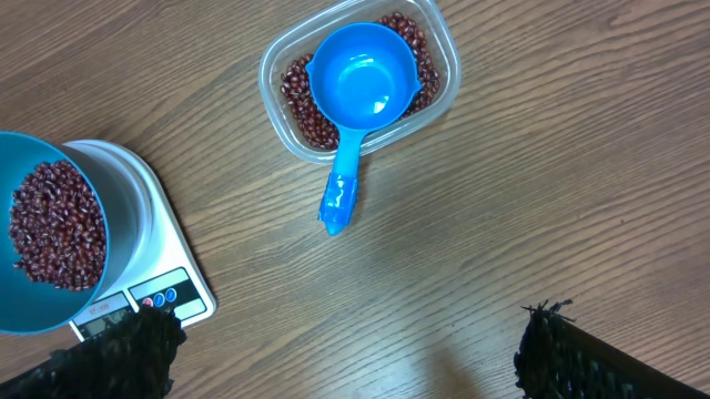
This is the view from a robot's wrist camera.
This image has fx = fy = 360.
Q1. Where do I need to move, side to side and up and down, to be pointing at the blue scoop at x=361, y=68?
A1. 6 millimeters to the right, 43 millimeters up.

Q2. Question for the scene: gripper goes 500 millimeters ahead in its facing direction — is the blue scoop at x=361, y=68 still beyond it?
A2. No.

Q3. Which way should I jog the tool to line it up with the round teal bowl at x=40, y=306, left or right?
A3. Left.

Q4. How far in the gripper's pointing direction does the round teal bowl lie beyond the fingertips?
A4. Roughly 181 millimeters.

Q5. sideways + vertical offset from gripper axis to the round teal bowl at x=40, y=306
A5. 286 millimeters to the left, 154 millimeters down.

